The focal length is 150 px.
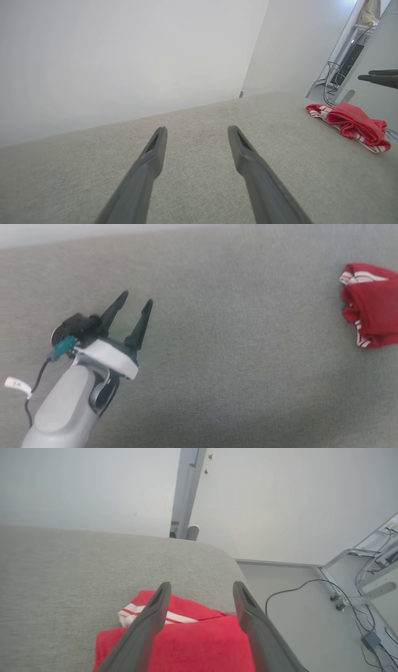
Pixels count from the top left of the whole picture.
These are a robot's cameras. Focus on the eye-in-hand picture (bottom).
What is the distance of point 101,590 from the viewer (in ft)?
0.759

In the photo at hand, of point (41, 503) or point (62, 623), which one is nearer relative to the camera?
point (62, 623)

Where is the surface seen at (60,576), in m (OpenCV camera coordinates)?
(-0.214, 0.026, 0.228)

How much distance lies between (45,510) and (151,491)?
267 mm

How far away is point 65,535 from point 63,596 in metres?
0.146

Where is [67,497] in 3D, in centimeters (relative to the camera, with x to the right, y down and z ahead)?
(-32.5, -15.2, 36.2)

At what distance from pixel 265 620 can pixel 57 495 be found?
0.501 metres

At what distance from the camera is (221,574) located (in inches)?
13.48

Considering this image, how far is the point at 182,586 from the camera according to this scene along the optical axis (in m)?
0.283

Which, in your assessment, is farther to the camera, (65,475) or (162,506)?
(162,506)

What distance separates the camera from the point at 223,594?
30.2 cm

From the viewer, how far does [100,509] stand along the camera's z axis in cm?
40.5

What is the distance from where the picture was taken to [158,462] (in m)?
0.373

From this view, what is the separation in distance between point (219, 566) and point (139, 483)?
29.6 centimetres

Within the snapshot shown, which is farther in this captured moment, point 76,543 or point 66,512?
point 66,512

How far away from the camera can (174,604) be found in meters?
0.228

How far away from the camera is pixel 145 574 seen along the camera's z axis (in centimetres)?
27.6
